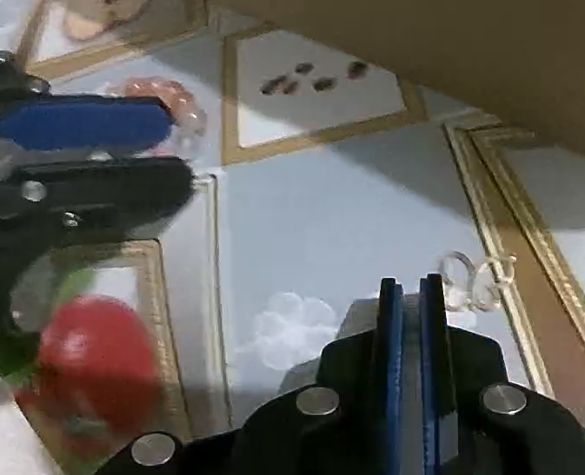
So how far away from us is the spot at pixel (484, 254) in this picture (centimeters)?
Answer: About 13.0 cm.
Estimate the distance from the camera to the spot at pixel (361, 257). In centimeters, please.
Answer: About 14.1 cm.
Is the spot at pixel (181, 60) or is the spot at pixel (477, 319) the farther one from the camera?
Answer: The spot at pixel (181, 60).
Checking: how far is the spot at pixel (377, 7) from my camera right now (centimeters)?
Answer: About 14.4 cm.
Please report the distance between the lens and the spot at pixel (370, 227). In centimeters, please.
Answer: About 14.4 cm.
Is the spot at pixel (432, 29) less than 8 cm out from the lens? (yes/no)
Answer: No.
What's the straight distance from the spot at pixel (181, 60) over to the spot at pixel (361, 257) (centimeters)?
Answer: About 11.8 cm.
